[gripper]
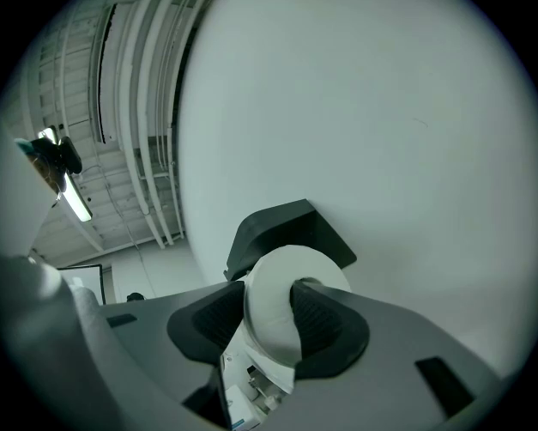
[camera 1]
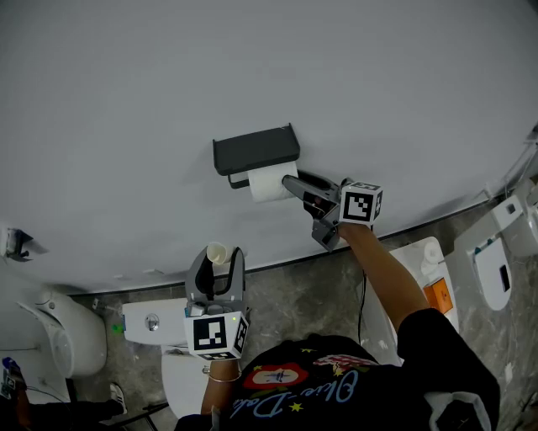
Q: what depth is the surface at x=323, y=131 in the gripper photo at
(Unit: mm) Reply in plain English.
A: The surface at x=323, y=131 in the gripper photo sits 134 mm from the camera.
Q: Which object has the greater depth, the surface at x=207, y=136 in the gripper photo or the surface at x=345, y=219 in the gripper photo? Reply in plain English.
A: Of the two, the surface at x=207, y=136 in the gripper photo and the surface at x=345, y=219 in the gripper photo, the farther is the surface at x=207, y=136 in the gripper photo.
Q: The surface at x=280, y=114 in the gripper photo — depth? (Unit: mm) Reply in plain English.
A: The surface at x=280, y=114 in the gripper photo lies at roughly 170 mm from the camera.
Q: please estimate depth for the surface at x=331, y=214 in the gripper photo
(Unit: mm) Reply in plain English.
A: The z-distance from the camera to the surface at x=331, y=214 in the gripper photo is 154 mm.
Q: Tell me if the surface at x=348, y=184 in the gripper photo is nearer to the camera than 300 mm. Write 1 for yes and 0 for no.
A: 1
